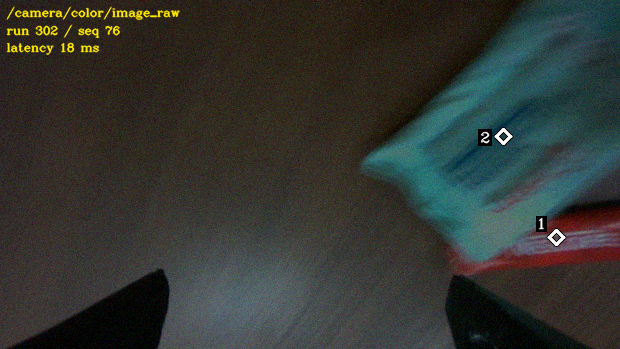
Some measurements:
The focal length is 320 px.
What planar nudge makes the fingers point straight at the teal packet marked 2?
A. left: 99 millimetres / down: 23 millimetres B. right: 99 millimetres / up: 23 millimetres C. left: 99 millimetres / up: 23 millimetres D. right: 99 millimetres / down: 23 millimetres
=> B
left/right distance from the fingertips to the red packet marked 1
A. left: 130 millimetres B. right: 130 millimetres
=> B
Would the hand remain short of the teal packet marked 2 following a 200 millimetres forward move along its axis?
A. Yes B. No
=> B
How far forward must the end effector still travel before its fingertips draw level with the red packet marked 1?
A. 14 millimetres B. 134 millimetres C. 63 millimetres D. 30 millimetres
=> C
